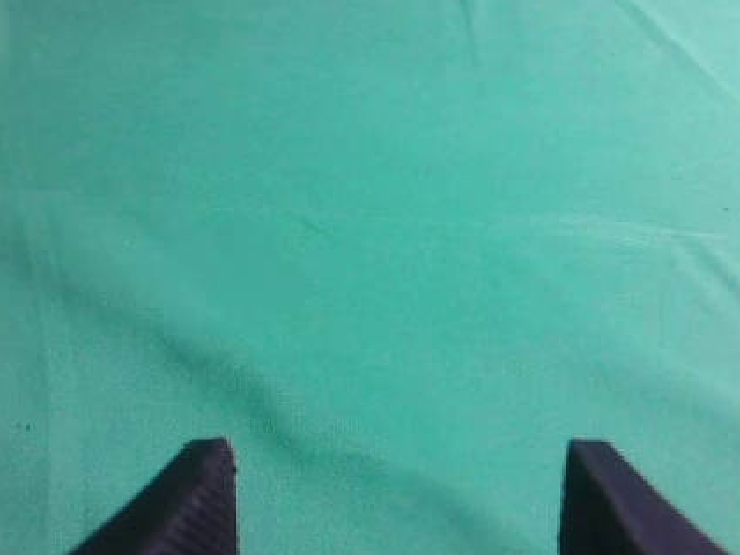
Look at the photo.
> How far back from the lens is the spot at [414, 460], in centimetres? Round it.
25cm
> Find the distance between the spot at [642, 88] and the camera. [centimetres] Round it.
44cm
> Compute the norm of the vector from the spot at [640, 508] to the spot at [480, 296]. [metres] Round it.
0.21m
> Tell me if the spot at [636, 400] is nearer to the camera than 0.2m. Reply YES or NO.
NO
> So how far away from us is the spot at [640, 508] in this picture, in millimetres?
96mm
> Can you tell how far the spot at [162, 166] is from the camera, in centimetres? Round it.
36cm
